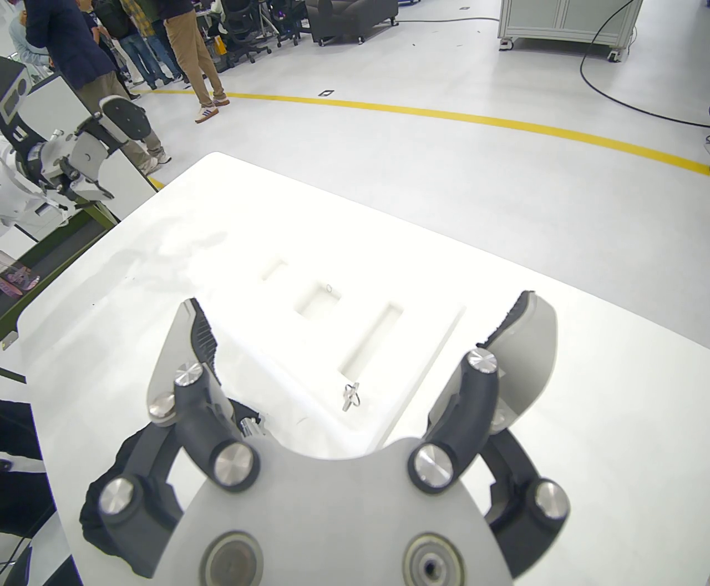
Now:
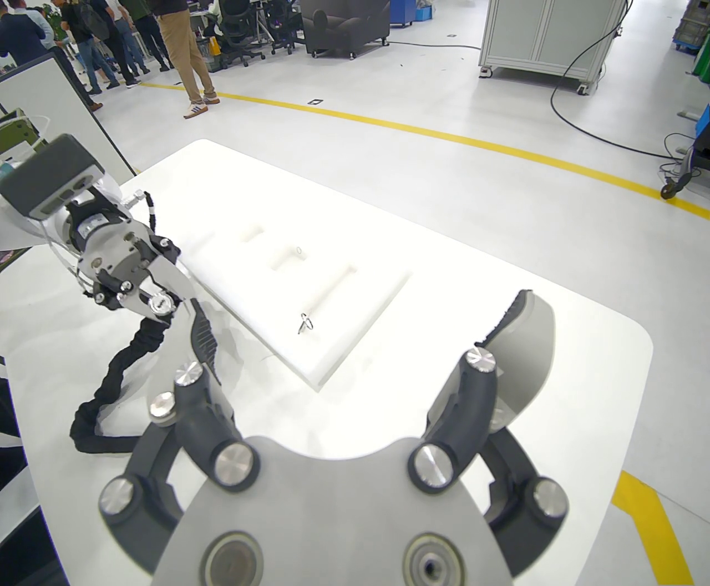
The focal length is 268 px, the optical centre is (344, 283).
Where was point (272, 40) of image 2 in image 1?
[276, 32]
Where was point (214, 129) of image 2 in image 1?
[226, 132]
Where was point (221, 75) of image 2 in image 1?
[228, 74]
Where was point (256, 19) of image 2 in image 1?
[259, 13]
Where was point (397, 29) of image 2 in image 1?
[406, 6]
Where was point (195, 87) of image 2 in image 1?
[204, 89]
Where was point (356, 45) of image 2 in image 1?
[364, 28]
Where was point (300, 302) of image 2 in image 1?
[339, 354]
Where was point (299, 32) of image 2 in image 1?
[304, 21]
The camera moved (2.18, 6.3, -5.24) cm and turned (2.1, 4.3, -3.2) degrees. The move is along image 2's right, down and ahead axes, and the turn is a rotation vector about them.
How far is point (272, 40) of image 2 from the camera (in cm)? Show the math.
Same point in image 1: (276, 32)
Lens distortion: too large to triangulate
Depth by eye ≈ 425.6 cm
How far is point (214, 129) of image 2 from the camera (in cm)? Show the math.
Same point in image 1: (226, 132)
Lens distortion: small
With the camera's turn undone = (226, 132) rotated by (-2.1, -4.3, 3.2) degrees = (213, 133)
Parallax in y = 133 − 129 = 4 px, too small to triangulate
Depth by eye ≈ 242.0 cm
